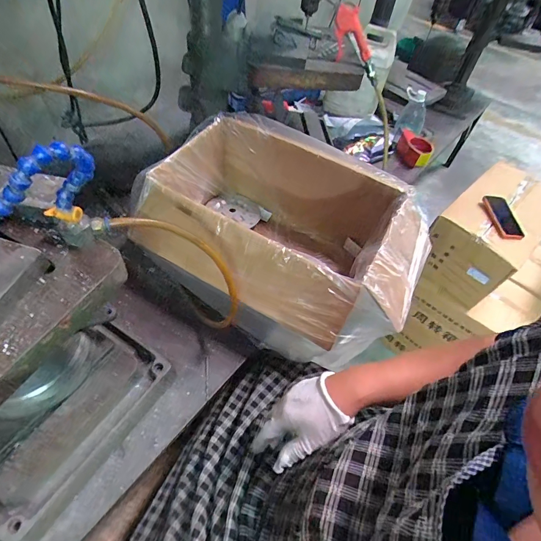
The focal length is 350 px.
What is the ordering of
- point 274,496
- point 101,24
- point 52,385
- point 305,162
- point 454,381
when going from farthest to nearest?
point 101,24, point 305,162, point 52,385, point 274,496, point 454,381

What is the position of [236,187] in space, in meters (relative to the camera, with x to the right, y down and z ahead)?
(-0.087, -0.210, 0.897)

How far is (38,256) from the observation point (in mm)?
373

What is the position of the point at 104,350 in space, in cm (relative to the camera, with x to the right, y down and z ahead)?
(-27.7, 13.3, 59.2)

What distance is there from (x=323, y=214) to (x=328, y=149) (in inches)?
5.68

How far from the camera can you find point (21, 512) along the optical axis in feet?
1.552

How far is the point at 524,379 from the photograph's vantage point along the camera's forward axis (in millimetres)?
233

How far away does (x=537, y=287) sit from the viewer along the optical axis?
1.199 m

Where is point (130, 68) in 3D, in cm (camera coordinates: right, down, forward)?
(-46.2, -66.7, 116.5)

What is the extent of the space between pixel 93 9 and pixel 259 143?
706mm

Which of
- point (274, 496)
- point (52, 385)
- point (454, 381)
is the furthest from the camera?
point (52, 385)

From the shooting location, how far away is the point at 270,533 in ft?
1.247

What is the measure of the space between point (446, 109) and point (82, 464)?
191.0 cm

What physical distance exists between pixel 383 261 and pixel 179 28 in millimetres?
1066

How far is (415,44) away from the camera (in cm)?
139.0

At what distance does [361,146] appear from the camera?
3.632 feet

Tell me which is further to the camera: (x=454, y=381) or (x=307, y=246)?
(x=307, y=246)

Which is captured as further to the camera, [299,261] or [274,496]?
[299,261]

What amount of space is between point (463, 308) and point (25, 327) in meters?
1.100

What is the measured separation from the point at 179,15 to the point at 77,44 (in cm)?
32.1

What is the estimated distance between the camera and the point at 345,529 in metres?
0.281

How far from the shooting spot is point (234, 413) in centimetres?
65.1

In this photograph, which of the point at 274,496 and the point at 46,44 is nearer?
the point at 274,496
